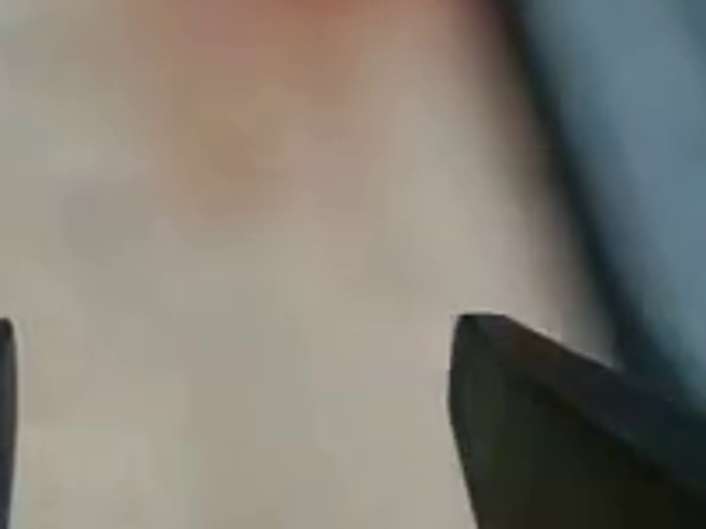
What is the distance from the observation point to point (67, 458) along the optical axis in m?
0.329

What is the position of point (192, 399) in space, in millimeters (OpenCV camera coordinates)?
(-51, 42, 355)

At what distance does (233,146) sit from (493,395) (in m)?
0.312

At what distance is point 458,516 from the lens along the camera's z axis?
14.95 inches

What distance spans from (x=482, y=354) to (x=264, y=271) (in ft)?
0.940

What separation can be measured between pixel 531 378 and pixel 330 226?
1.028 ft

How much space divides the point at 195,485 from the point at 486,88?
21.1 centimetres

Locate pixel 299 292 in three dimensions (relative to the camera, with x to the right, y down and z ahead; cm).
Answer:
(-2.0, 0.9, 38.9)

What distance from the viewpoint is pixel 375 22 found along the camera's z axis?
45.8cm

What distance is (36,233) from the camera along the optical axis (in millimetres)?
355

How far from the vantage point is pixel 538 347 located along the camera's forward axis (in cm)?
10.3

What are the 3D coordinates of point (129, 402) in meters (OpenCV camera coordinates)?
(-0.069, 0.043, 0.345)

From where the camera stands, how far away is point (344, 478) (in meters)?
0.367

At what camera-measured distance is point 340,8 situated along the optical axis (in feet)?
1.485

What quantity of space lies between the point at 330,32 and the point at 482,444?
1.178ft

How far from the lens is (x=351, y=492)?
0.366 meters

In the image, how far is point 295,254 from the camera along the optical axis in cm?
39.4
